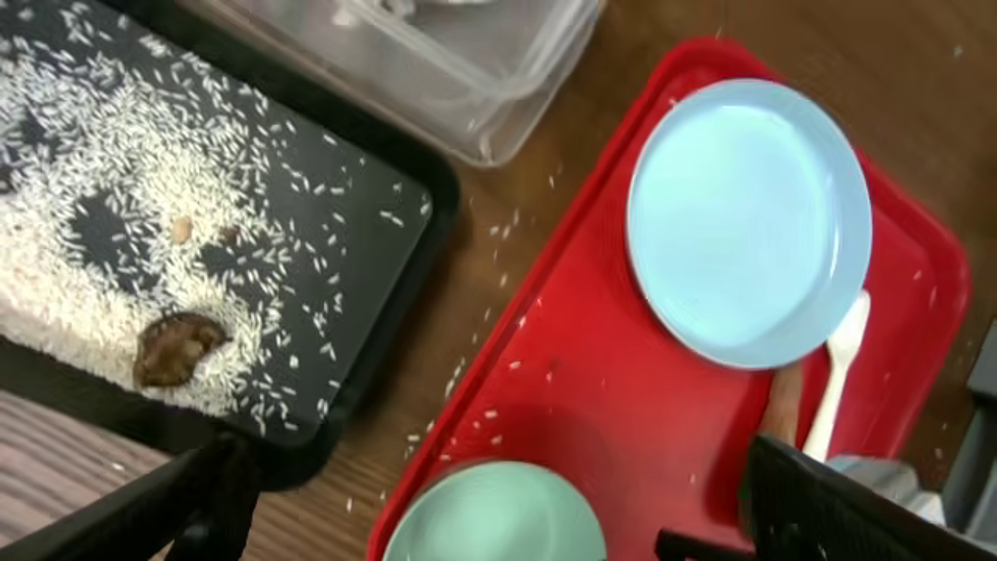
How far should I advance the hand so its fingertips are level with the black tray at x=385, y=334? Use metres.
About 0.167 metres.
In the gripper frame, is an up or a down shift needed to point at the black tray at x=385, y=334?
Down.
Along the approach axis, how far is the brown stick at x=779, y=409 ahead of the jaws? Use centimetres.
About 19.1 centimetres.
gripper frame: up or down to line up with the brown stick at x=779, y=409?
Down.
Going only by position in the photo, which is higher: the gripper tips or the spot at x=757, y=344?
The spot at x=757, y=344.
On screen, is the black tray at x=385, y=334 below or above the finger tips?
Above.
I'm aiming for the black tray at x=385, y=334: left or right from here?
Left.
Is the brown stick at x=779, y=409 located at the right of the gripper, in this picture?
Yes.
